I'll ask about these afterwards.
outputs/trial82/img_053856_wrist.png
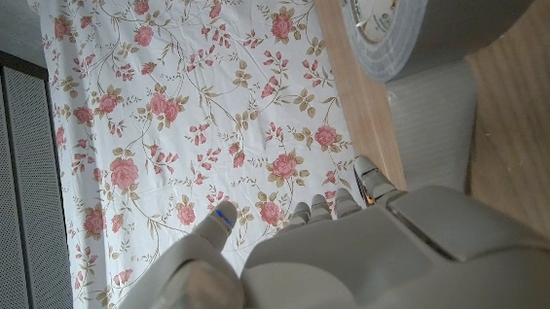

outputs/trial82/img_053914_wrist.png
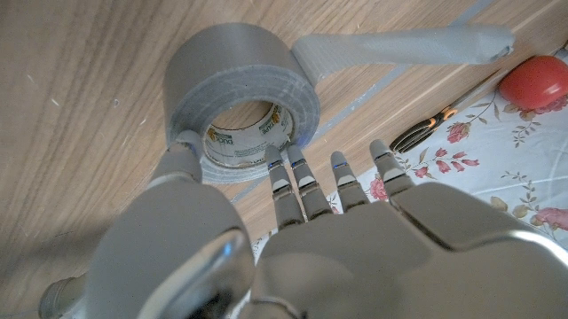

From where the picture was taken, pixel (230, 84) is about 12.3 cm away.
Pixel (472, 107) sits 40.0 cm from the camera.
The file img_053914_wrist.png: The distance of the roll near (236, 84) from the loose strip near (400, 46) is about 19.3 cm.
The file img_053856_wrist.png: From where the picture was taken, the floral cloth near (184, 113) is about 57.8 cm away.
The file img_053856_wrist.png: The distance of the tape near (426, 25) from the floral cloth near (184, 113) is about 55.8 cm.
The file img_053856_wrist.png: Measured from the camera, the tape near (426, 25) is 12.5 cm away.
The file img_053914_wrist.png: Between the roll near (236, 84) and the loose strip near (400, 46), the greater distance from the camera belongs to the loose strip.
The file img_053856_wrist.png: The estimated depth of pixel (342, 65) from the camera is 44.1 cm.
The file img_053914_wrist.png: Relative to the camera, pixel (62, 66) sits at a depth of 13.1 cm.
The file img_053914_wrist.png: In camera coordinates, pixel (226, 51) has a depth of 12.8 cm.
